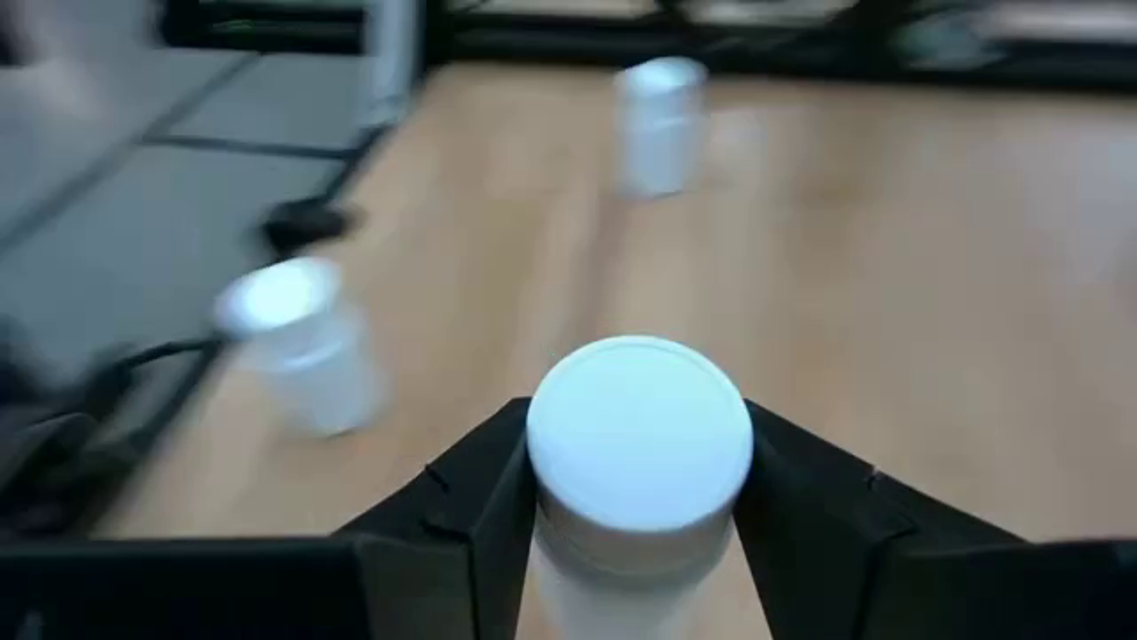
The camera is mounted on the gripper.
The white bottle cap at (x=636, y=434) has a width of 3.3 centimetres.
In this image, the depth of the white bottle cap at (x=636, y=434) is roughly 8.7 centimetres.
